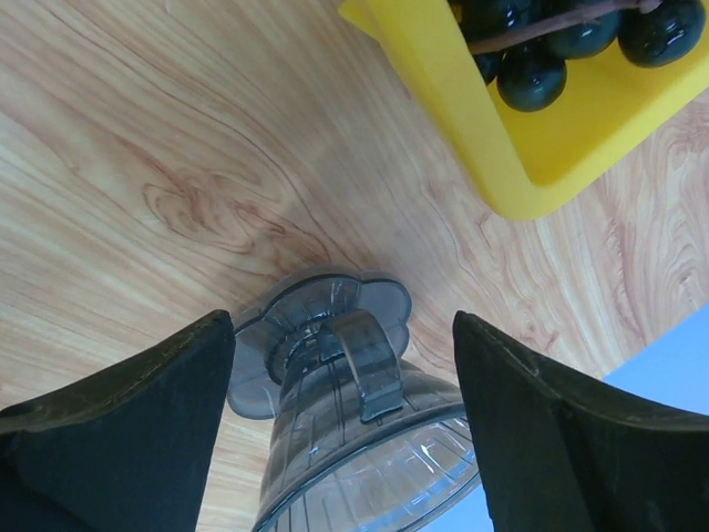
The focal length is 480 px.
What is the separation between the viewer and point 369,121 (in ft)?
0.536

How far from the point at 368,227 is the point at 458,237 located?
5.2 cm

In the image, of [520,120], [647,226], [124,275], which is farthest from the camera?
[647,226]

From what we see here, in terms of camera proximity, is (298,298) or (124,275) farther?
(298,298)

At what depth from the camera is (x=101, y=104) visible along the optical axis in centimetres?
12.6

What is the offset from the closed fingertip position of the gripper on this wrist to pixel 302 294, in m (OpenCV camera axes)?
(-0.013, -0.006, 0.045)

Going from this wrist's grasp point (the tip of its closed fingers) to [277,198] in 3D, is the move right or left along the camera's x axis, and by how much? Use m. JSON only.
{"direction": "left", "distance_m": 0.019}

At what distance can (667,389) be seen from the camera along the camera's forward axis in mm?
458

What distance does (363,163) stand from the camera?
17.4cm

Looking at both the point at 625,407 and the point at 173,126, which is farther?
the point at 173,126

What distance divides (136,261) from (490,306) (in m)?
0.194

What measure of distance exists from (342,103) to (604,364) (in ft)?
1.233

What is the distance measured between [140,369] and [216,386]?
3.6 centimetres

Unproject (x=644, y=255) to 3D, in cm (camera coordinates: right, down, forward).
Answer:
(19.2, -0.7, 31.6)

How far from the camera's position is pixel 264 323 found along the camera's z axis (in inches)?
7.66

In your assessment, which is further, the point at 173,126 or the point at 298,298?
the point at 298,298

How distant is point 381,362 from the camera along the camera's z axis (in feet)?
0.467

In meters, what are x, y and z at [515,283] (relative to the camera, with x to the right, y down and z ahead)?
(0.092, 0.010, 0.272)

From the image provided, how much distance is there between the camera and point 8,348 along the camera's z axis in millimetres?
163

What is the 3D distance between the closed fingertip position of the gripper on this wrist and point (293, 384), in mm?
45

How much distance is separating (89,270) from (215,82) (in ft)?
0.250

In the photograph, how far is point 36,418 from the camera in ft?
0.213

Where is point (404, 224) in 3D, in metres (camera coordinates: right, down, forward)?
(0.021, -0.018, 0.204)

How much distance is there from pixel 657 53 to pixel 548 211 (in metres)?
0.045

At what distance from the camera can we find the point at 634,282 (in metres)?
0.336

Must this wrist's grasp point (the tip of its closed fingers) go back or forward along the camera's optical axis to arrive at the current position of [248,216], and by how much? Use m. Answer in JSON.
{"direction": "forward", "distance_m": 0.019}

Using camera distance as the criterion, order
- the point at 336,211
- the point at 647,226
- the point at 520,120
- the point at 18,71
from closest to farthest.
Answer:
the point at 18,71 < the point at 520,120 < the point at 336,211 < the point at 647,226
